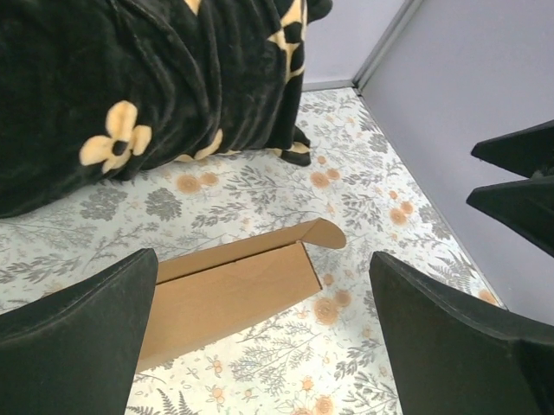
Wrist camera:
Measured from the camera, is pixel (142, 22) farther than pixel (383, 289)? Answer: yes
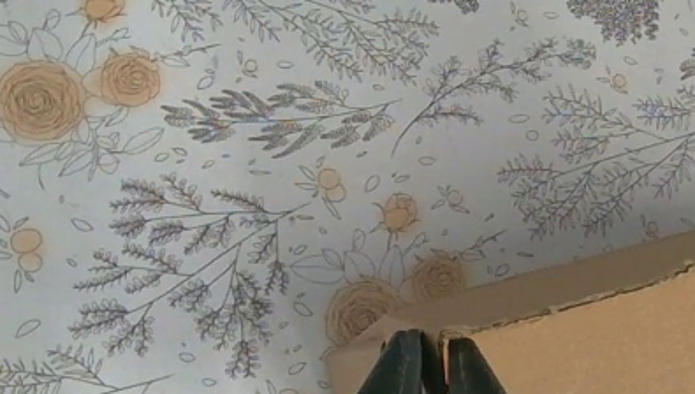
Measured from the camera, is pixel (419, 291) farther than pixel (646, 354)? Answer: yes
